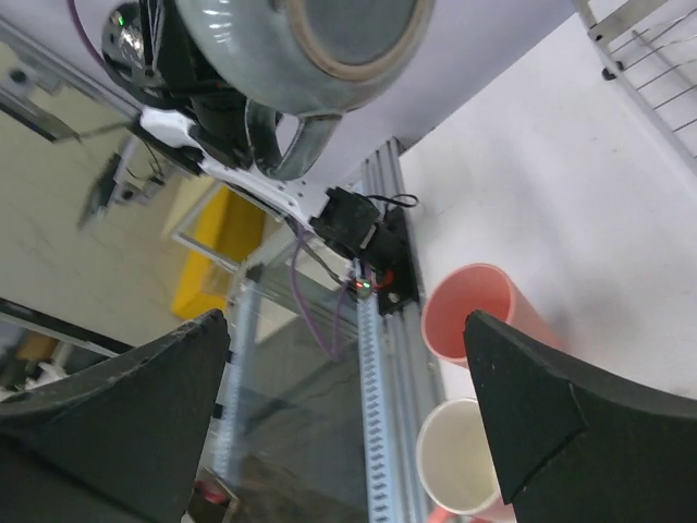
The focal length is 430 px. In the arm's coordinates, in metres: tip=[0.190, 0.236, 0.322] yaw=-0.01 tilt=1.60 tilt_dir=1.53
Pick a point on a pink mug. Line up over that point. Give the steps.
Pink mug: pixel (480, 286)
Going straight down, the gripper lands at: (645, 486)
Gap right in the image ≈ -0.038 m
Gap up in the image ≈ 0.152 m
Image right, in the arm's axes = (cos(yaw), sin(yaw)) = (cos(-0.01), sin(-0.01)) = (1.000, -0.010)
Image up, in the arm's axes = (-sin(yaw), cos(yaw)) = (0.010, 1.000)
Move = gap right × image right + gap up × image up = -0.038 × (1.000, -0.010) + 0.152 × (0.010, 1.000) = (-0.036, 0.152) m
New position = tip + move = (0.190, 0.236) + (-0.036, 0.152) = (0.154, 0.388) m
Length of the move = √((-0.036)² + 0.152²) = 0.156 m
Lined up to begin with (within 0.02 m)? 0.156 ≥ 0.02, so no
